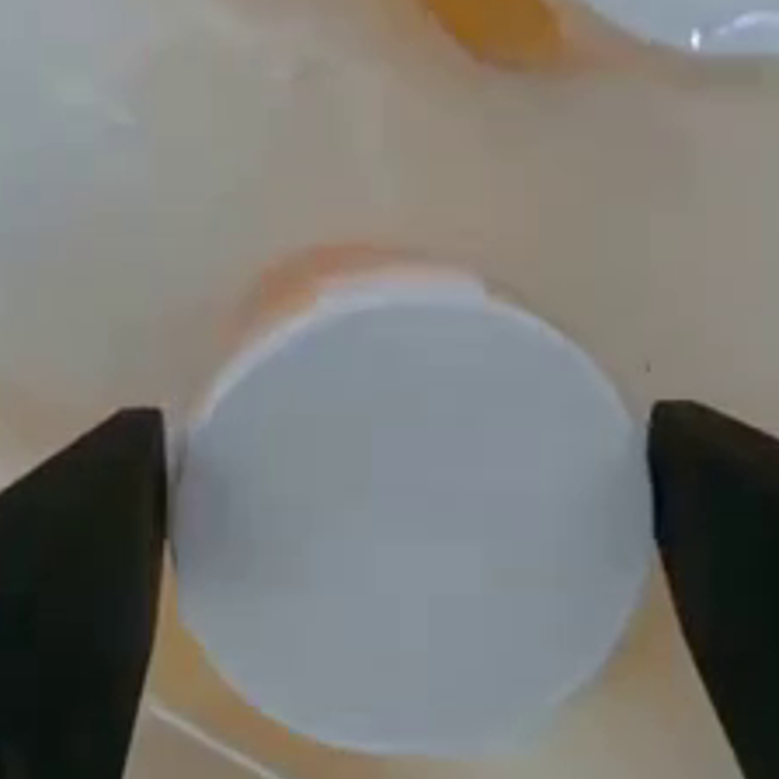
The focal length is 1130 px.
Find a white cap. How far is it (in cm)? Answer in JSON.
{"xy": [412, 519], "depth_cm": 10.4}
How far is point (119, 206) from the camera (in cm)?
16.9
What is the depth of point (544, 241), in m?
0.172
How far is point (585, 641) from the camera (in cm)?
10.6
